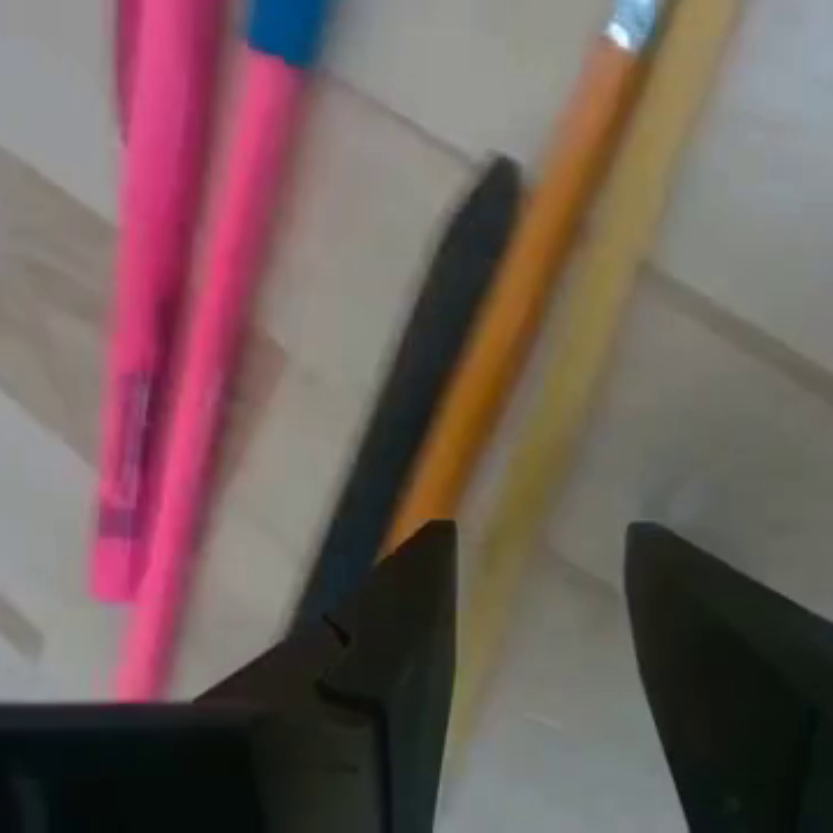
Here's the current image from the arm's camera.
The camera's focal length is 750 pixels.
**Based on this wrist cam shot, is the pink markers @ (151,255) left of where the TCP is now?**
yes

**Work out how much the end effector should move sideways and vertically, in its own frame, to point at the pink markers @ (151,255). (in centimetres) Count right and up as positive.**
[-6.7, 3.7]

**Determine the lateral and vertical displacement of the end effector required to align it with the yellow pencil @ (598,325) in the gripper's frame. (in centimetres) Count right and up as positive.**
[0.8, 3.0]

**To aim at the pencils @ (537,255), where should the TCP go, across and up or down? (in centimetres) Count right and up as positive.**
[-0.1, 4.0]

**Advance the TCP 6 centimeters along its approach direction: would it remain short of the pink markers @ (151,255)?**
no

